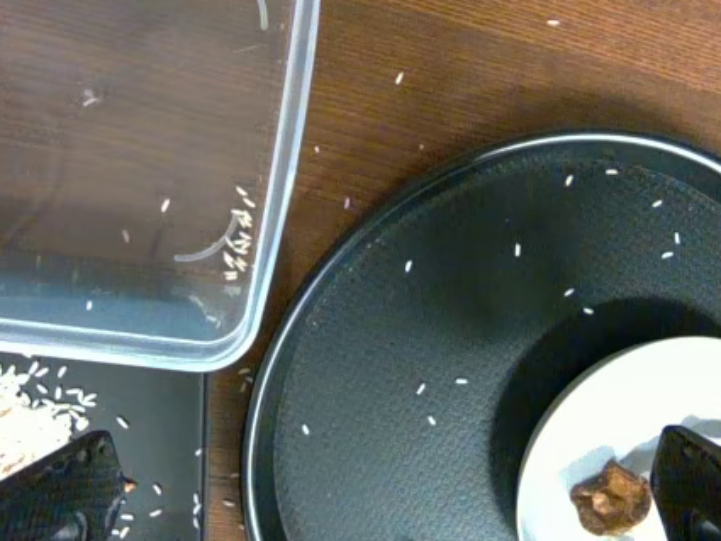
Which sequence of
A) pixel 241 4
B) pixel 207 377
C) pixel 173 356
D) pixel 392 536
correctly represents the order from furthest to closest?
pixel 392 536, pixel 207 377, pixel 241 4, pixel 173 356

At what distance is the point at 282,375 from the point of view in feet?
0.948

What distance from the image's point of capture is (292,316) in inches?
10.71

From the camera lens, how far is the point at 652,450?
0.321m

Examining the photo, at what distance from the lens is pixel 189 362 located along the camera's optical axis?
0.623 ft

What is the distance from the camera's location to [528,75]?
0.936 feet

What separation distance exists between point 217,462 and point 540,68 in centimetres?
27.2

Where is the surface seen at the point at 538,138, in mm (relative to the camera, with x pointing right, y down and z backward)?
(91, -67, -274)

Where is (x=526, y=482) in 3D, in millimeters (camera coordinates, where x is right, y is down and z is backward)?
(94, 119, -305)

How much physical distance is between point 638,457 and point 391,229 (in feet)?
0.670

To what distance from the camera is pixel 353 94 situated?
0.278 meters

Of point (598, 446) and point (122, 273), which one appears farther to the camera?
point (598, 446)

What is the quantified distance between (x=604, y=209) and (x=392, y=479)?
0.191 metres

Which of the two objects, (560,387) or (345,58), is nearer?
(345,58)

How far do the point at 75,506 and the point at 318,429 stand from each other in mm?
223

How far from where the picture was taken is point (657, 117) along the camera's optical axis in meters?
0.296

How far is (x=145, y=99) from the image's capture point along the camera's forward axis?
0.267m

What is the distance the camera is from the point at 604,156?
0.946 ft

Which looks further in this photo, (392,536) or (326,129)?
(392,536)

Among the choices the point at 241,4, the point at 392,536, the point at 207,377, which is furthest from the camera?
the point at 392,536

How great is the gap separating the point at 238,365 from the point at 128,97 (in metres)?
0.143

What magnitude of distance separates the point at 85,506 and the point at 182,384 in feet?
0.693

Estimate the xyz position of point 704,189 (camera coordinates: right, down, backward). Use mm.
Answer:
(193, -46, -296)
